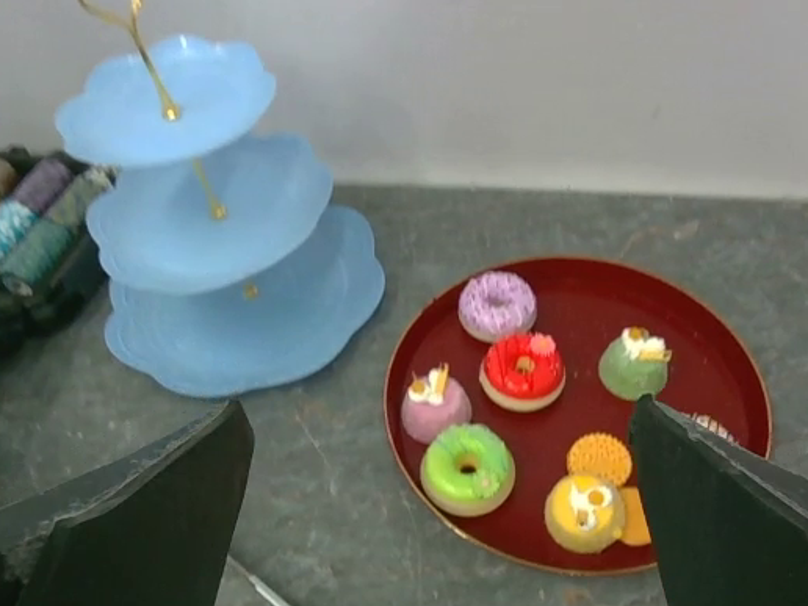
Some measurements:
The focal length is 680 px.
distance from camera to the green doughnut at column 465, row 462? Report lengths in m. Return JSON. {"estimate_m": 0.505}
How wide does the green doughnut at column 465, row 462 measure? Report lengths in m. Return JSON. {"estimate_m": 0.067}
